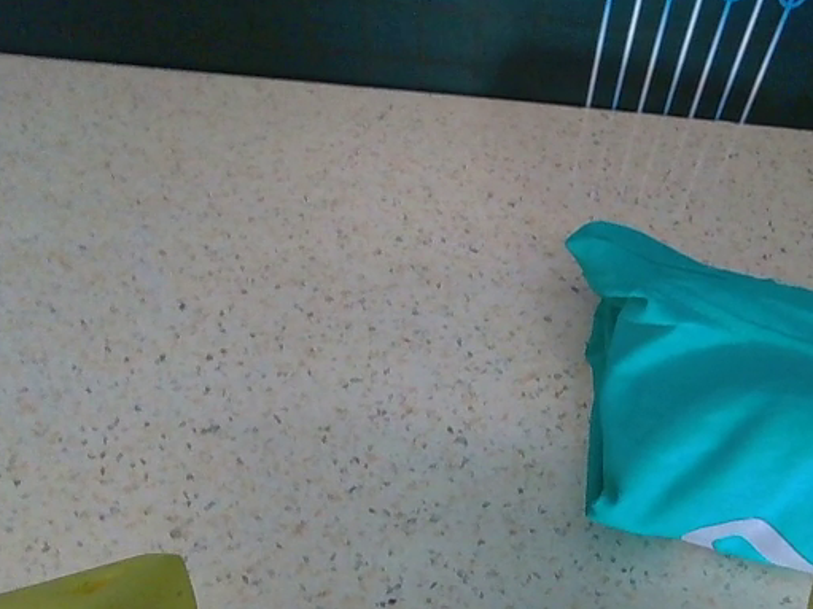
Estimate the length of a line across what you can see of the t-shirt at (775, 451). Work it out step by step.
True size ≈ 10.3 cm
Endpoints: (761, 561), (798, 289)
Size in pixels = √((798 − 761)² + (561 − 289)²) = 275 px
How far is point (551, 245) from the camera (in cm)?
33.8
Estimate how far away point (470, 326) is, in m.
0.30
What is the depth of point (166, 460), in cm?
24.0
